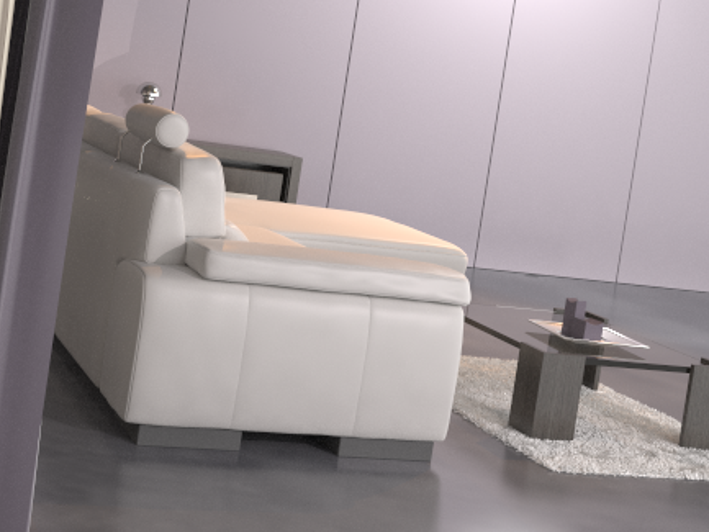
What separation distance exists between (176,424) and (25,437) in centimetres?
171

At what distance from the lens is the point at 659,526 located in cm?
388

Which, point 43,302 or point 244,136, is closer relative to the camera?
point 43,302

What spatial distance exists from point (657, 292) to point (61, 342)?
507 centimetres

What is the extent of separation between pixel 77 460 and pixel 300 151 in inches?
191

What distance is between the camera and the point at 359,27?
8.31 meters

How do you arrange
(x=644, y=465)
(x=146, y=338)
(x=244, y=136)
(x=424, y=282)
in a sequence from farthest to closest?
(x=244, y=136)
(x=644, y=465)
(x=424, y=282)
(x=146, y=338)

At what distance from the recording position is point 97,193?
432 centimetres

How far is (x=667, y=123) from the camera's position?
918 cm

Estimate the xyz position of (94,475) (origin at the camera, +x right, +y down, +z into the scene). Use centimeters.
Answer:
(-62, 50, 351)

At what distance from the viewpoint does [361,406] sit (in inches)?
158

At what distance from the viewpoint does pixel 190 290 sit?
3.78 metres

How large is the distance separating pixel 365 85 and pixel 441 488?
4780 mm

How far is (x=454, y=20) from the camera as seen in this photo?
28.0 feet

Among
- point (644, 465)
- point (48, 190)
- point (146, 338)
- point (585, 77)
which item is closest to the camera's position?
point (48, 190)

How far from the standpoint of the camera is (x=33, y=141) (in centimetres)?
205

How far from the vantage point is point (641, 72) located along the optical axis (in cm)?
904

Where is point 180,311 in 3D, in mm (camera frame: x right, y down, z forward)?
(-449, 117, 3765)

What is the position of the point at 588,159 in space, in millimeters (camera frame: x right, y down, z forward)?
(1444, -661, 9009)

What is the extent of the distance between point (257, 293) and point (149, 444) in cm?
48

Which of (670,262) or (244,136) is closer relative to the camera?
(244,136)

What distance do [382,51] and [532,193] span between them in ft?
4.37

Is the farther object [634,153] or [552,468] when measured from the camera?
[634,153]
